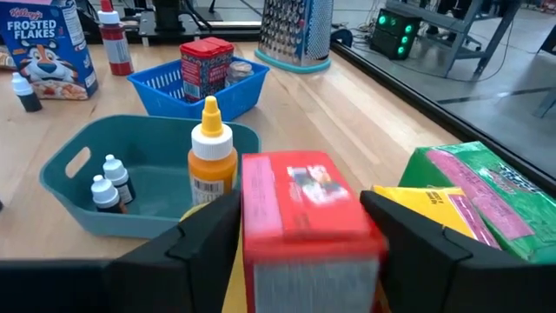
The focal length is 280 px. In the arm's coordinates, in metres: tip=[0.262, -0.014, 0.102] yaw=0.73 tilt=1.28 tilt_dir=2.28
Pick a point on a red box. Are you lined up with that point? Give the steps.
Red box: at (315, 242)
Spot straight below the gripper: (304, 203)
Offset right in the picture ≈ 0.000 m
Offset up in the picture ≈ -0.024 m
Picture right, in the arm's axes = (cos(yaw), sin(yaw)) = (cos(0.73), sin(0.73)) = (0.745, 0.667)
Picture up, in the arm's axes = (-sin(yaw), cos(yaw)) = (-0.667, 0.745)
Move = offset right × picture right + offset up × picture up = 0.000 × (0.745, 0.667) + (-0.024) × (-0.667, 0.745) = (0.016, -0.018) m
Target = tip + move = (0.262, -0.014) + (0.016, -0.018) = (0.278, -0.032) m
Length of the move = √(0.016² + (-0.018)²) = 0.024 m
Lined up (within 0.02 m)? 0.024 ≥ 0.02, so no
